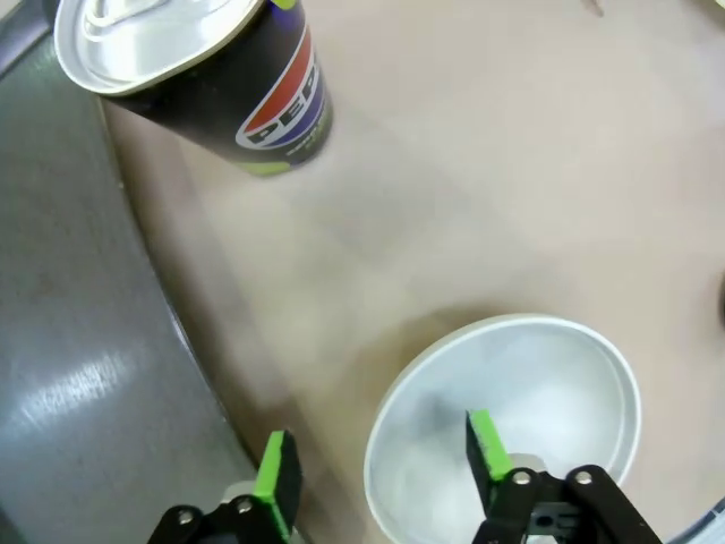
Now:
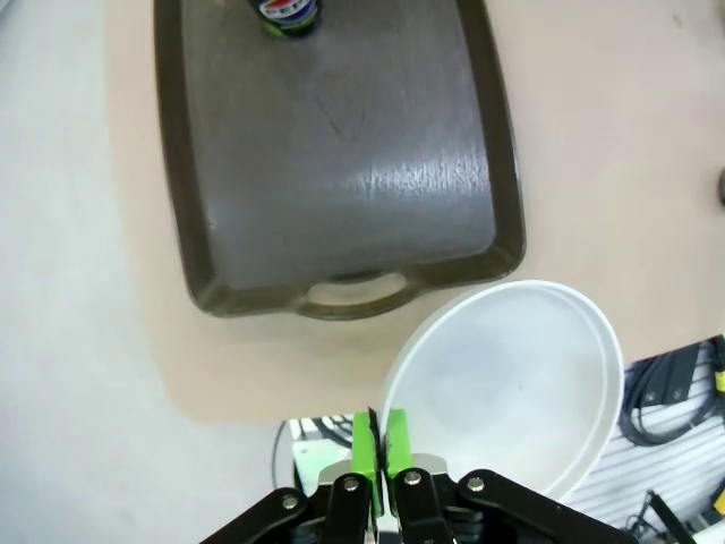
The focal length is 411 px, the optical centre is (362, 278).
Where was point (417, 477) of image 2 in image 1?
on the gripper
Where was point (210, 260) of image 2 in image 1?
out of view
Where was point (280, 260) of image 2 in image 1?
out of view
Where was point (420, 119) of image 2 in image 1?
[138, 430]
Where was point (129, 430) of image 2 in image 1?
out of view
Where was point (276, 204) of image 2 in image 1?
[64, 527]
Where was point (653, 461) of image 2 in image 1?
out of view
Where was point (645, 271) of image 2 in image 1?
hidden
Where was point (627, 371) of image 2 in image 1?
hidden
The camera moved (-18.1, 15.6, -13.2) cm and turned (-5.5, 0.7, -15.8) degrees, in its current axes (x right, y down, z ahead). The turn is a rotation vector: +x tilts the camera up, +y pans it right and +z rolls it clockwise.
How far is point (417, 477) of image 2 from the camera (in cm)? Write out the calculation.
Same point in image 1: it moves with the camera, so can't triangulate
Depth by eye ≈ 9.5 cm
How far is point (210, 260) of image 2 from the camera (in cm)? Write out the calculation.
Same point in image 1: out of view, so can't triangulate
Depth by eye ≈ 35.3 cm
